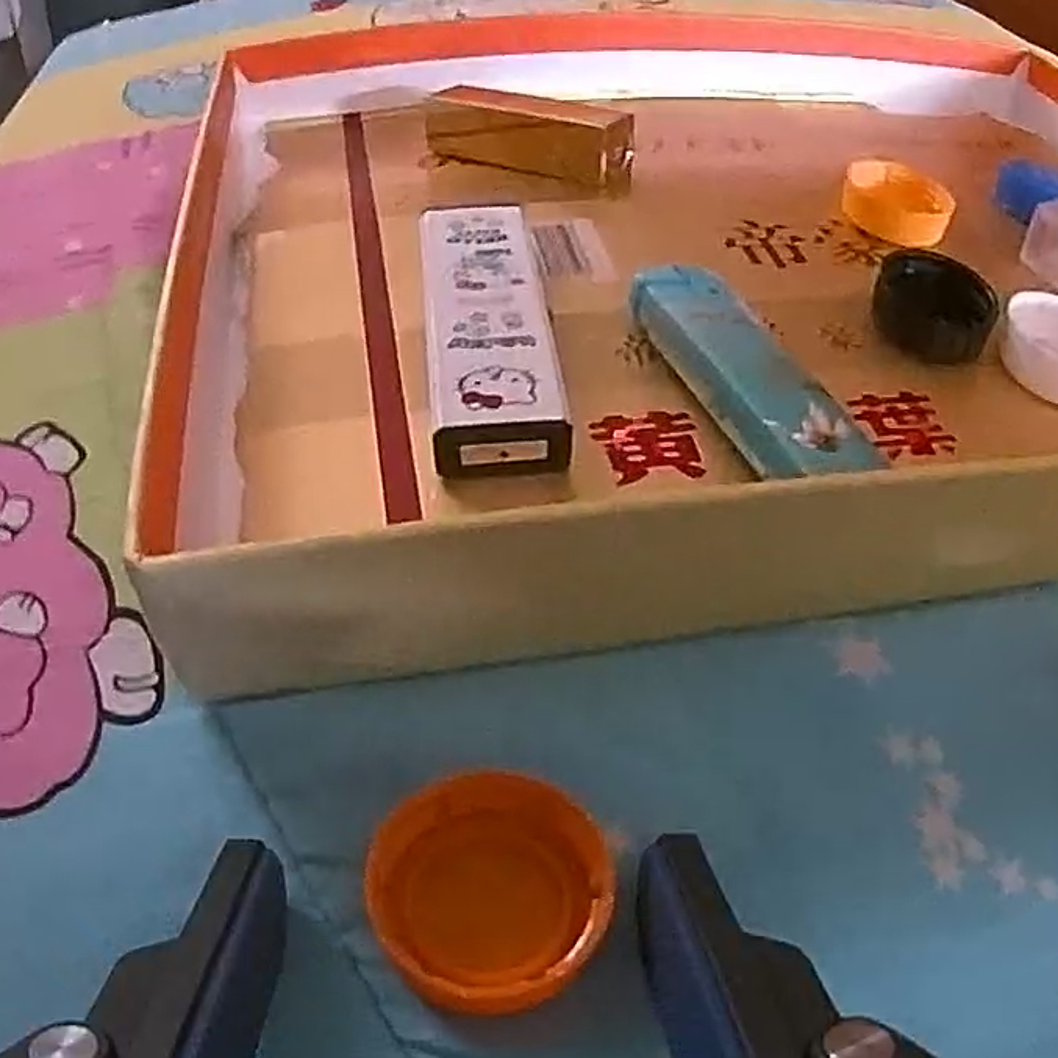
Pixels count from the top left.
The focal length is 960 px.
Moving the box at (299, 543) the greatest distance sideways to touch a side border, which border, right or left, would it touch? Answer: Right.
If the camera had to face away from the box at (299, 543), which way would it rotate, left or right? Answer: Right.
